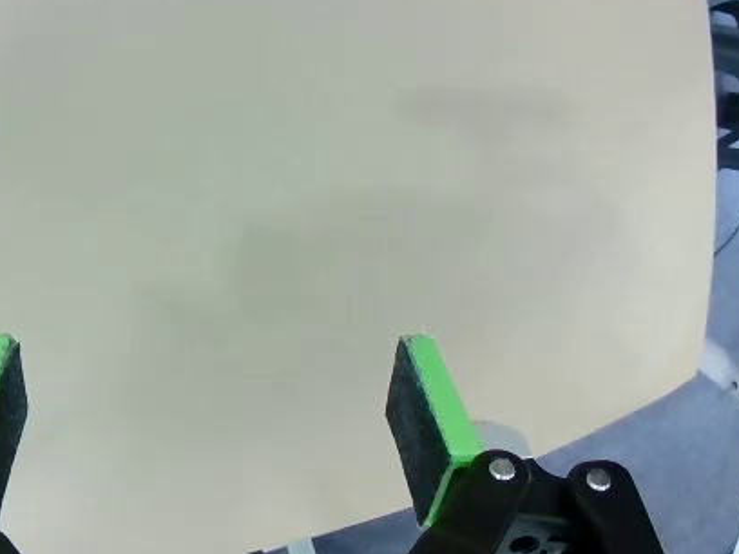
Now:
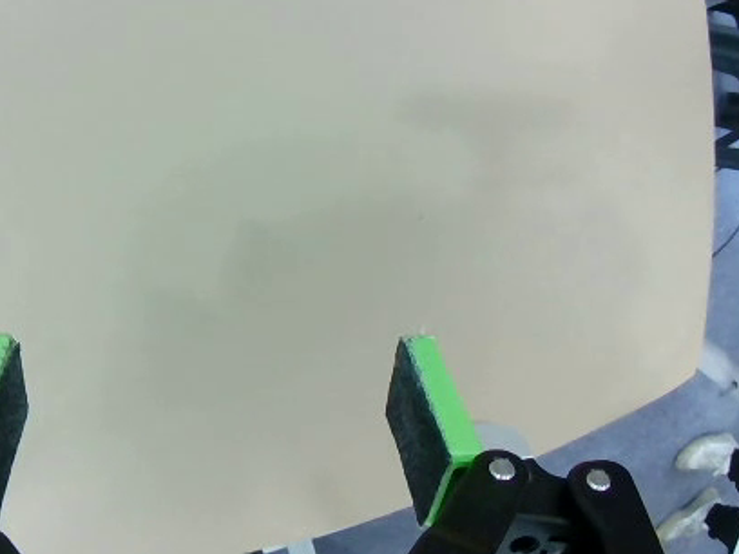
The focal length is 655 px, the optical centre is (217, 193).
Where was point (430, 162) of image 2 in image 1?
[430, 161]
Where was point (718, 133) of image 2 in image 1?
[719, 133]
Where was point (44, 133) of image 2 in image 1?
[43, 131]
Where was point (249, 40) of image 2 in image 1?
[249, 39]
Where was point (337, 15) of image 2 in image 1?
[338, 14]
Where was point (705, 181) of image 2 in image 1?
[706, 180]
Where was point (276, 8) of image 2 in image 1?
[276, 6]
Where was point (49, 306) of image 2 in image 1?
[49, 306]
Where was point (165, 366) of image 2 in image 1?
[165, 366]
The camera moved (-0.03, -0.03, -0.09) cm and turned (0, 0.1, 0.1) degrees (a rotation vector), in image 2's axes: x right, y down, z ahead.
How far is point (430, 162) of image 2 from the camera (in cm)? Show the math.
Match in image 1: (430, 161)
Lens distortion: too large to triangulate
Depth by eye ≈ 30.4 cm
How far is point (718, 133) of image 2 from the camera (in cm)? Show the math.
Match in image 1: (719, 133)
Lens distortion: too large to triangulate
Depth by eye ≈ 124.2 cm
